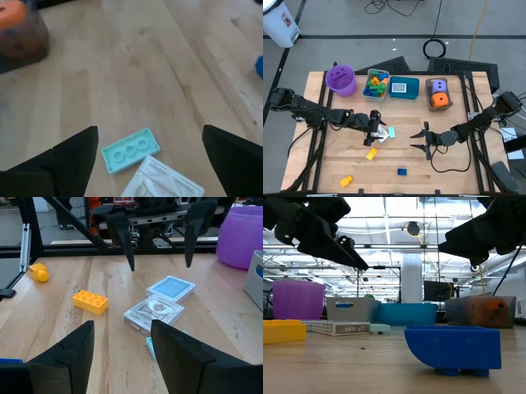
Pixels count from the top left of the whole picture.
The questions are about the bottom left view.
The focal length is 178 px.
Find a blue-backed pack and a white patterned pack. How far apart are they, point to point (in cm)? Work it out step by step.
Blue-backed pack: pixel (171, 287), depth ≈ 36.5 cm
White patterned pack: pixel (153, 313), depth ≈ 29.9 cm
Gap in the image plane ≈ 7.1 cm
Depth gap = 36.5 - 29.9 = 6.6 cm
Straight-line distance = sqrt(gap in the image plane^2 + depth gap^2) = sqrt(7.1^2 + 6.6^2) = 9.7 cm
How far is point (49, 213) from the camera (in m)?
4.18
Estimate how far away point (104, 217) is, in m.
0.25
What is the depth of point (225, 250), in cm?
47.6
